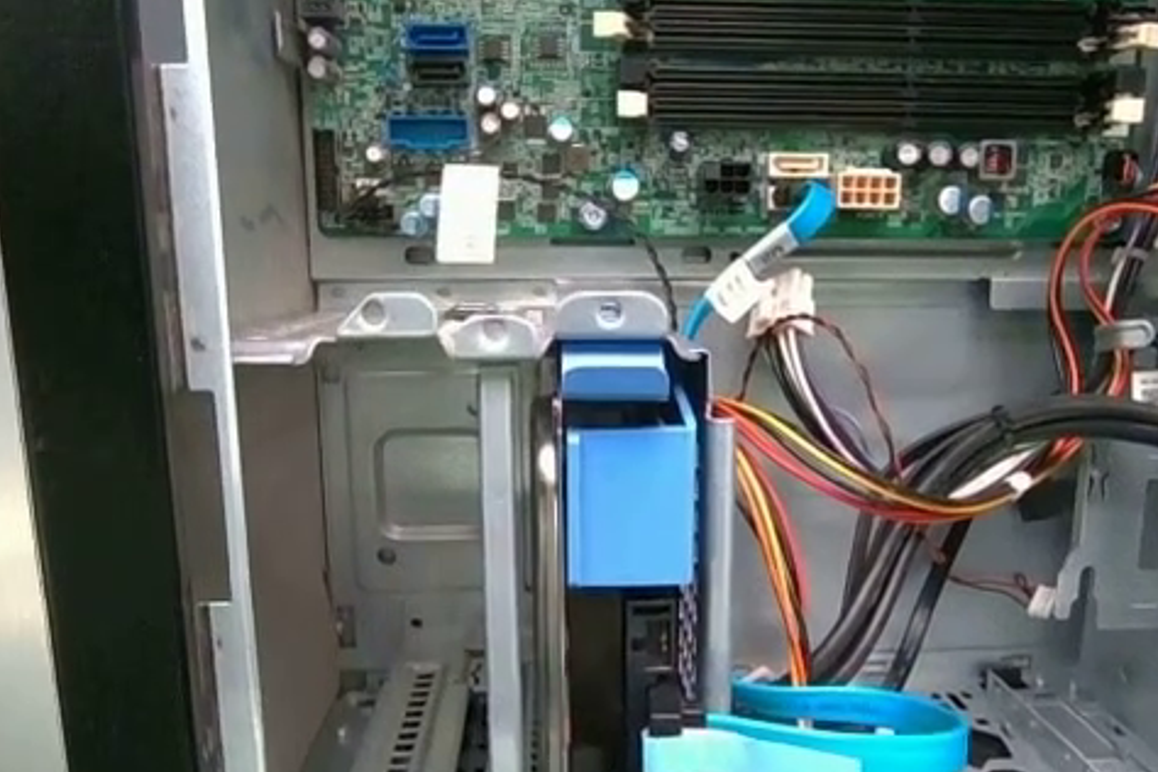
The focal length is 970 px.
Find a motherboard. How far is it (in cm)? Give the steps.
Pixel: (665, 40)
Edges: (304, 50), (1137, 50)
Size in the image = 1137 − 304 = 833 px
Physical size ≈ 23.2 cm
Distance = focal length × physical size ÷ size in the image = 970 × 23.2 ÷ 833 = 27.0 cm
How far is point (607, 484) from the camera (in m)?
0.156
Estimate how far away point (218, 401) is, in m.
0.139
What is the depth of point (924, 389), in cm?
31.3
